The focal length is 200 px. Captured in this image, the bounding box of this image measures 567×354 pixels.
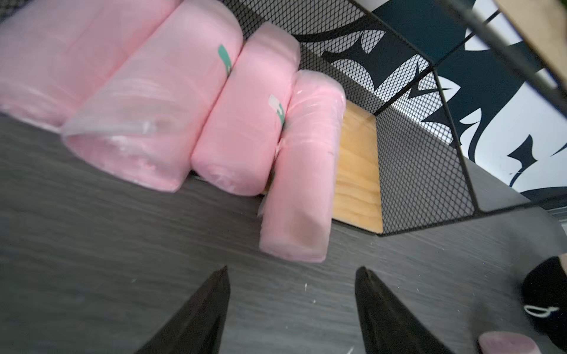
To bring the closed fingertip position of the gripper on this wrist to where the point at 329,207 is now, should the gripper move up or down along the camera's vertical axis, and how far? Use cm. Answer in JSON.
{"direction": "up", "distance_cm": 2.7}

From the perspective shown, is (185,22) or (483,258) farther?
(483,258)

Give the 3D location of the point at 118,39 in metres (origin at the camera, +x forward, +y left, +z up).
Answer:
(0.114, 0.098, 0.071)

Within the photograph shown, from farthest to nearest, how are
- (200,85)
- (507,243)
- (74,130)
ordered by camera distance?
(507,243) > (200,85) > (74,130)

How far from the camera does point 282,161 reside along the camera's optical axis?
0.455 feet

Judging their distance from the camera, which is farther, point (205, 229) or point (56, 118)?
point (205, 229)

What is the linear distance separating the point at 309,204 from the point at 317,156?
3.3 cm

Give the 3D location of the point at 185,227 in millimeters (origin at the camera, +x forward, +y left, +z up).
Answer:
(137, 72, -37)

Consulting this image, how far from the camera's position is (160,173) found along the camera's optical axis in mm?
111

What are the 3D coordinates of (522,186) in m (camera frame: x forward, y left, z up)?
(0.507, -0.600, -0.039)

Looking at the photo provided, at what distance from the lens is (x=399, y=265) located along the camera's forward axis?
0.689 ft

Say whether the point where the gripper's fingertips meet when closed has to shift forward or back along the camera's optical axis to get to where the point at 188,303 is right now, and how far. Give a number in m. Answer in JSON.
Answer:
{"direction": "back", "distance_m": 0.023}

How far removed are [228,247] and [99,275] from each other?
0.070 metres

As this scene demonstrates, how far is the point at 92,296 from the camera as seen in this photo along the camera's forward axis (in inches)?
4.15

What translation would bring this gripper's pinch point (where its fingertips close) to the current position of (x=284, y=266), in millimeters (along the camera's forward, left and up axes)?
(61, 3, -21)

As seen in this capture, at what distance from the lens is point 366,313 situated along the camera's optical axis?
0.264 feet

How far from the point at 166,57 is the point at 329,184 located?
0.122 m

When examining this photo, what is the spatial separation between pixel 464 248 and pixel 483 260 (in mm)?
42

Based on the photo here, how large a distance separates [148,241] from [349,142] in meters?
0.202

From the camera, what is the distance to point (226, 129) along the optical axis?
0.119 meters

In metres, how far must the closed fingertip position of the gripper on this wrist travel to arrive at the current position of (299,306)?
0.072

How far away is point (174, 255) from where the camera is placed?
12.8 centimetres

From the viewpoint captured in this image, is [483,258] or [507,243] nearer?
[483,258]

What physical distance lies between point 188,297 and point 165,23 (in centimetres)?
16.5

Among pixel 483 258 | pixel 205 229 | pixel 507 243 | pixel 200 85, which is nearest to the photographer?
pixel 200 85

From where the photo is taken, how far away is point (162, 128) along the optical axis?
99 millimetres

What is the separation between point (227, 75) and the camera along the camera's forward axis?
148 millimetres
